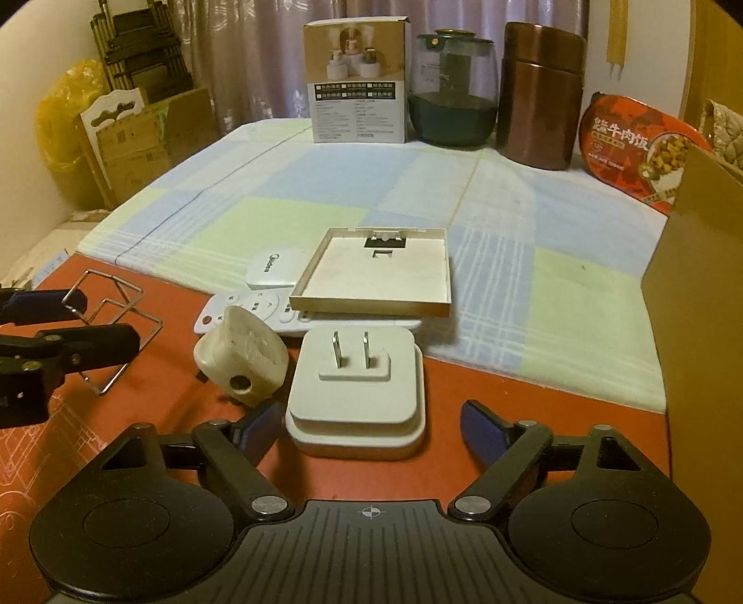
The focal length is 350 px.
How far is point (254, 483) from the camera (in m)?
0.064
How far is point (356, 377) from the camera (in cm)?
14.8
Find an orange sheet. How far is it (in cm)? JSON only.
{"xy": [161, 390], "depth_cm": 17.9}
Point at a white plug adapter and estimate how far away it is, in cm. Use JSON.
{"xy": [357, 397], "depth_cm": 14.3}
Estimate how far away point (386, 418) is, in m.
0.135
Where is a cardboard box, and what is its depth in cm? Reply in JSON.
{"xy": [354, 59], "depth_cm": 35.0}
